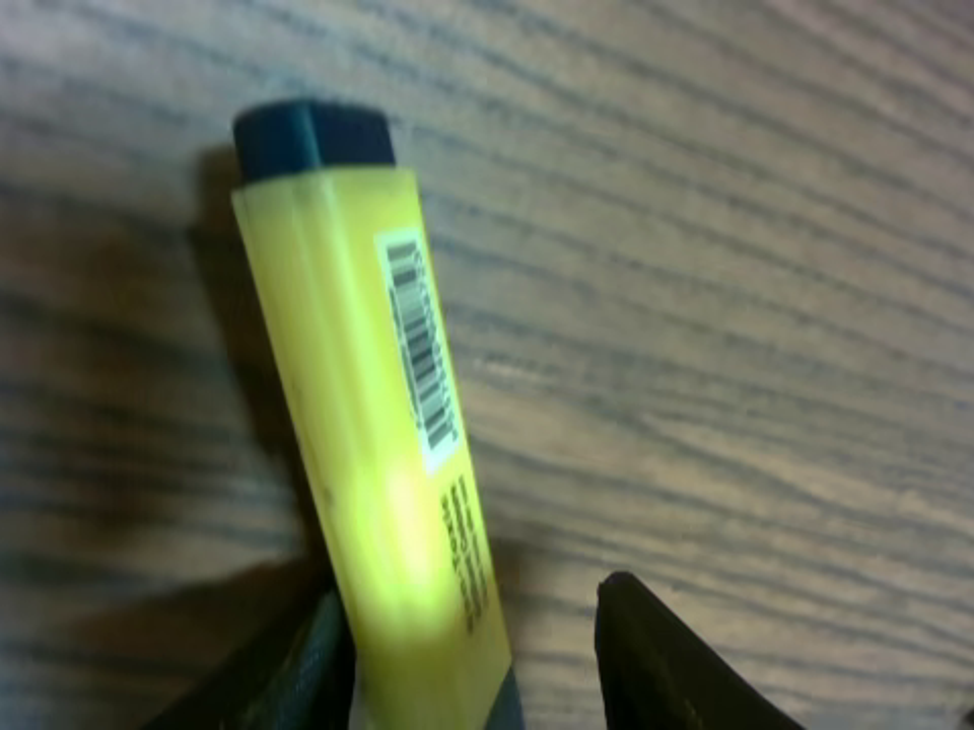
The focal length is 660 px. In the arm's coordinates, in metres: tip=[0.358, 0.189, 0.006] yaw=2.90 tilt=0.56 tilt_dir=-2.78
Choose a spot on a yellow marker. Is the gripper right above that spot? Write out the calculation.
Yellow marker: at (327, 201)
Where the gripper would land: (479, 603)
Offset right in the image ≈ -0.024 m
Offset up in the image ≈ 0.055 m
Image right, in the arm's axes = (cos(yaw), sin(yaw)) = (cos(2.90), sin(2.90)) = (-0.971, 0.239)
Image up, in the arm's axes = (-sin(yaw), cos(yaw)) = (-0.239, -0.971)
Move = offset right * image right + offset up * image up = -0.024 * (-0.971, 0.239) + 0.055 * (-0.239, -0.971) = (0.010, -0.059) m
New position = tip + move = (0.358, 0.189) + (0.010, -0.059) = (0.368, 0.130) m
Length of the move = sqrt(0.010^2 + (-0.059)^2) = 0.060 m
Lined up (within 0.02 m)? 0.060 >= 0.02, so no
